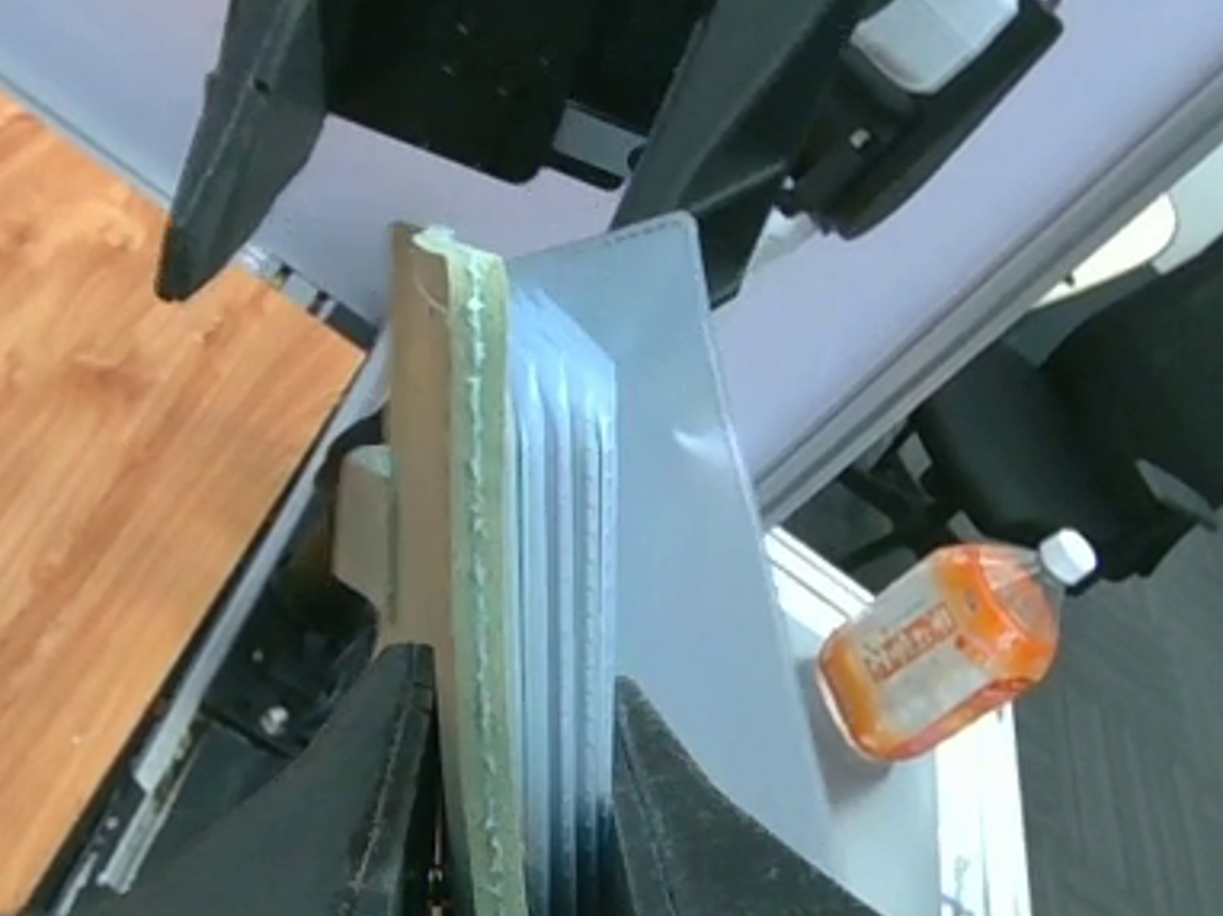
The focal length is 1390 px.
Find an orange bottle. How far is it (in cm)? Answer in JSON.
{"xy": [933, 658], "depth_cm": 90.3}
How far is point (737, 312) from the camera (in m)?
0.92
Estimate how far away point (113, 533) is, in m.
0.70
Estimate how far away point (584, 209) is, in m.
0.91
